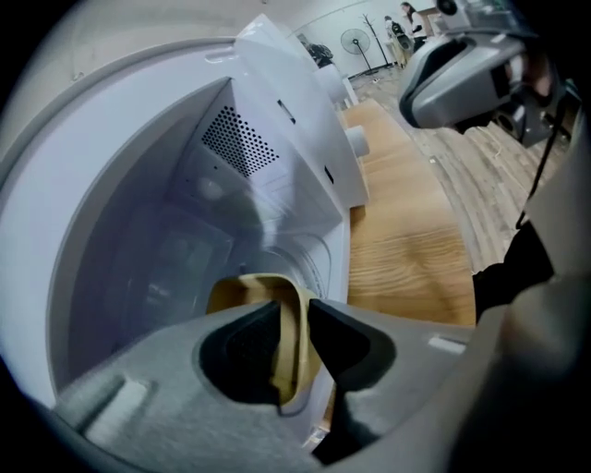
Estimate the distance between the camera and the spot at [265, 141]. 3.7 inches
Range to the spot at [332, 226]? 6.9 inches
Any idea how far the spot at [329, 117] is from the spot at [242, 121]? 2.9 inches
Of the spot at [329, 117] and the spot at [242, 121], is the latter farther from the camera? No
Distance of the spot at [395, 177] from the lens? 7.8 inches
